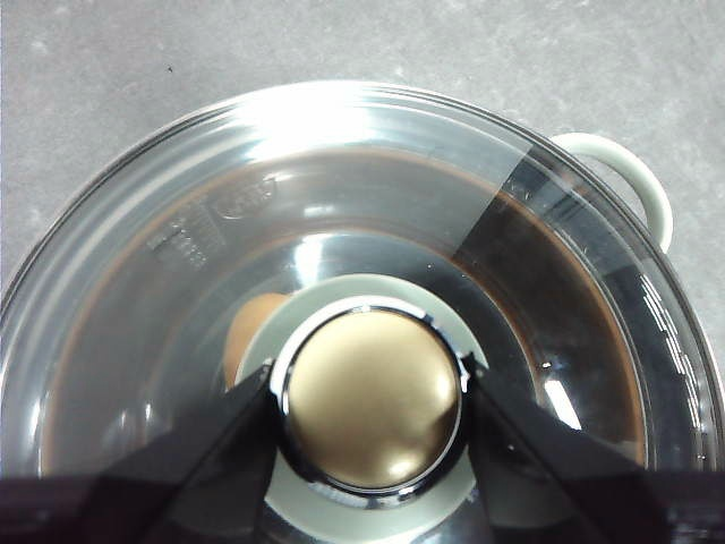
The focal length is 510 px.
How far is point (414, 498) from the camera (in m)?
0.11
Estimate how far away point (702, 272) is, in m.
0.33
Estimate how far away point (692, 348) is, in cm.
17.8
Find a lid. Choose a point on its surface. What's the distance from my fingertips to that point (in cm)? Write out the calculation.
Where the fingertips would meet: pixel (370, 376), depth ~ 13.3 cm
Lid: pixel (283, 189), depth ~ 20.3 cm
Ahead = object depth - fingertip depth = 20.3 - 13.3 = 7.0 cm
Right of the fingertips ~ -3.4 cm
Down from the fingertips ~ -6.0 cm
Distance = sqrt(ahead**2 + right**2 + down**2) = sqrt(7.0**2 + (-3.4)**2 + (-6.0)**2) = 9.8 cm
